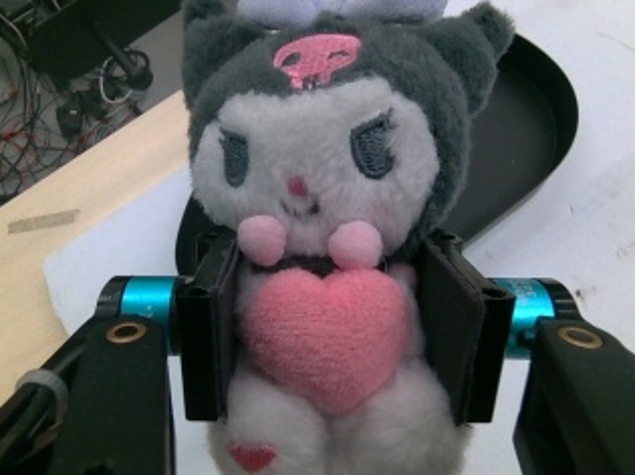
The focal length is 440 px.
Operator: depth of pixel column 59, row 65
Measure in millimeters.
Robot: 161
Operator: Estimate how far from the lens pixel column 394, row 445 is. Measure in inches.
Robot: 2.8
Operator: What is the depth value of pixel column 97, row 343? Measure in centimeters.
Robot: 6.3
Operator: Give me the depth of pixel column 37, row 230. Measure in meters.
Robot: 0.360
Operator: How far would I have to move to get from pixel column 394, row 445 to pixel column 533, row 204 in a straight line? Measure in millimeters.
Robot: 280
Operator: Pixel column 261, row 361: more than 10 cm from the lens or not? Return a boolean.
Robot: false
